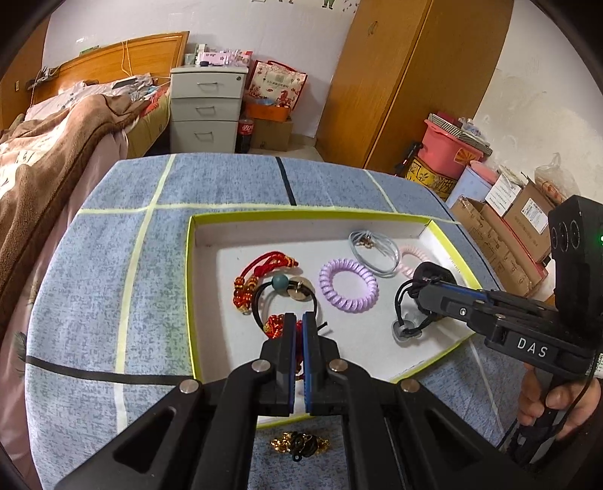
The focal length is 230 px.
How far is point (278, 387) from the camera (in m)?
0.072
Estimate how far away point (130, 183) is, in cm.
21.8
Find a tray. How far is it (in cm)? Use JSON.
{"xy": [225, 337], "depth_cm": 14.2}
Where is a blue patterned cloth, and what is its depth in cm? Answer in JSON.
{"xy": [128, 232], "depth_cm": 17.3}
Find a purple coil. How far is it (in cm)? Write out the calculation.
Position in the image: (358, 305)
Endpoints: (321, 268), (375, 302)
Apparent span = sqrt((375 - 321)^2 + (302 - 268)^2) = 64 px
Physical span ≈ 5.4 cm
Distance from the camera = focal length * physical span / apparent span = 230 * 5.4 / 64 = 19.4 cm
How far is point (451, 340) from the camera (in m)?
0.182
